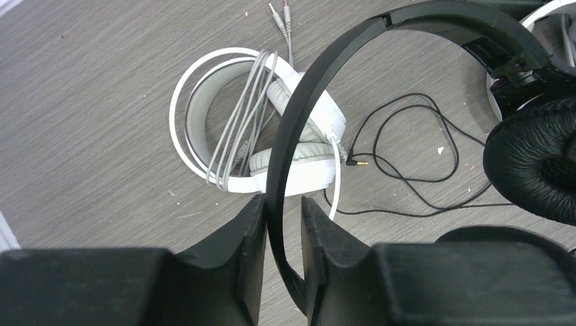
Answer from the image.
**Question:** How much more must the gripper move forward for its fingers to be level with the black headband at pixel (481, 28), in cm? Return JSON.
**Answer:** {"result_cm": 2.7}

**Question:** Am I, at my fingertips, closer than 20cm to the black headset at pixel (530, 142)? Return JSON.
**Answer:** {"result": true}

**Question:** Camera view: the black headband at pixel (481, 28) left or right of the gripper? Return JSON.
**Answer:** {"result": "right"}

